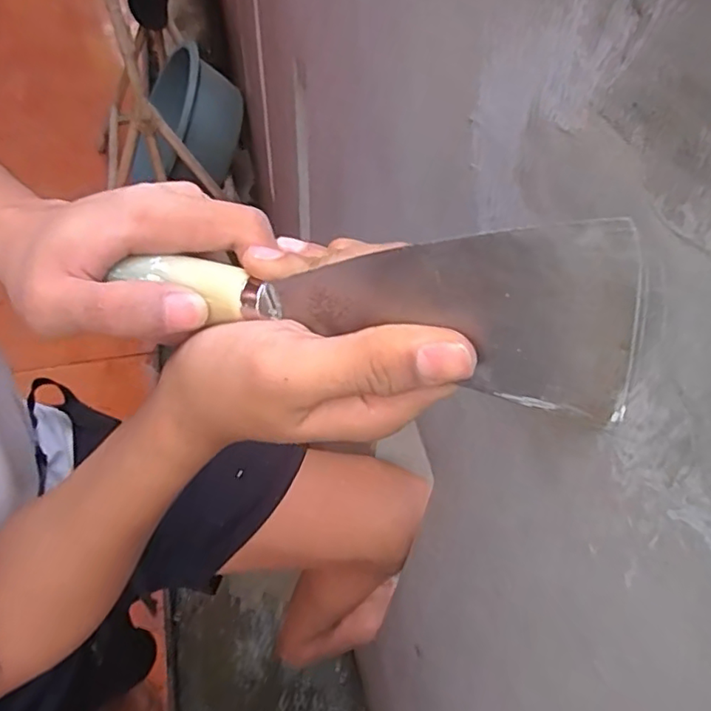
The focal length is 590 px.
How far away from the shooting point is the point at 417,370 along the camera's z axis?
0.605ft

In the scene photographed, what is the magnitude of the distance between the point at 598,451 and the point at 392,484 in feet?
1.294

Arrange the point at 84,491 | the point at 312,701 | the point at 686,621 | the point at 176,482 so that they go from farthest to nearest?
the point at 312,701, the point at 84,491, the point at 176,482, the point at 686,621

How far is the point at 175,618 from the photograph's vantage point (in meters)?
1.382

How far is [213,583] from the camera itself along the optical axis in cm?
65.3

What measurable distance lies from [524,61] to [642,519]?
0.154 metres

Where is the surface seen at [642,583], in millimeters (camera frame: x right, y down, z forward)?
(88, 70, 181)

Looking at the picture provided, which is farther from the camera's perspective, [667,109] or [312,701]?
[312,701]

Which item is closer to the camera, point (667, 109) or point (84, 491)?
point (667, 109)

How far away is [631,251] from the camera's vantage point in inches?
5.58

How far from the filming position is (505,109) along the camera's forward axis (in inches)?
8.61

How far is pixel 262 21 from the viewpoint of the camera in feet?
3.523

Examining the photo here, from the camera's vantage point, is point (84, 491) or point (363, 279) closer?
point (363, 279)

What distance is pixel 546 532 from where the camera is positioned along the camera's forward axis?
0.248 m

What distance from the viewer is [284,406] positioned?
0.637 feet

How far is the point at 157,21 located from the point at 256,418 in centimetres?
241.7

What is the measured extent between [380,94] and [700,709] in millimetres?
342

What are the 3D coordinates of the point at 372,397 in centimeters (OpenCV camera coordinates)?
(0.6, 1.4, 19.8)

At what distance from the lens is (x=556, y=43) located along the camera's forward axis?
17.8 cm

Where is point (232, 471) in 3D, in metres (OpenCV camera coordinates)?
(-0.120, 0.113, 0.574)

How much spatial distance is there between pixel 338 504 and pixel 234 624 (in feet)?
3.253

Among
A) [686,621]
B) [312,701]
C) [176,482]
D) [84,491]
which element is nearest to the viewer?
[686,621]

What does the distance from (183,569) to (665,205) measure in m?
0.565
